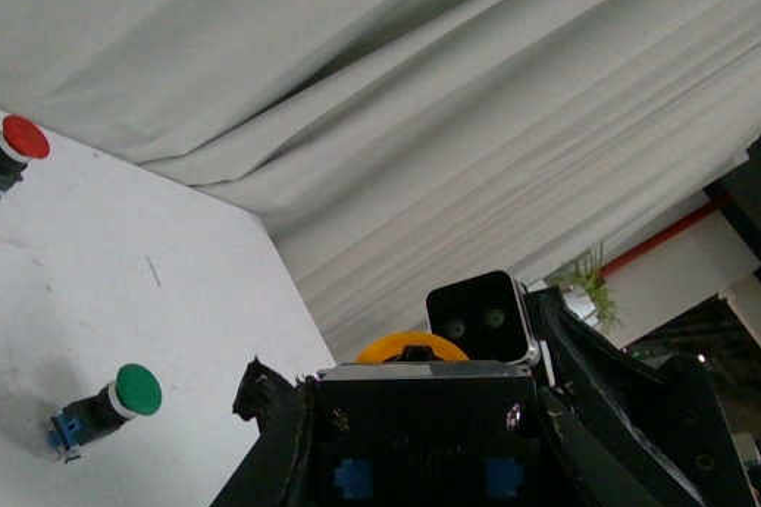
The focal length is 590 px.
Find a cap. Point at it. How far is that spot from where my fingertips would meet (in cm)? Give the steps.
Where the fingertips would meet: pixel (413, 385), depth ≈ 10.2 cm
Cap: pixel (137, 387), depth ≈ 39.6 cm
Forward = object depth − fingertip depth = 39.6 − 10.2 = 29.4 cm
Right of the fingertips ≈ -16.2 cm
Down from the fingertips ≈ 6.3 cm
Distance = √(forward² + right² + down²) = √(29.4² + (-16.2)² + 6.3²) = 34.2 cm
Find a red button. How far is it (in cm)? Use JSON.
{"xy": [24, 135], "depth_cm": 43.3}
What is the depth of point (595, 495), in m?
0.07
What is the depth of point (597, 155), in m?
1.45
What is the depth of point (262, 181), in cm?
86.0
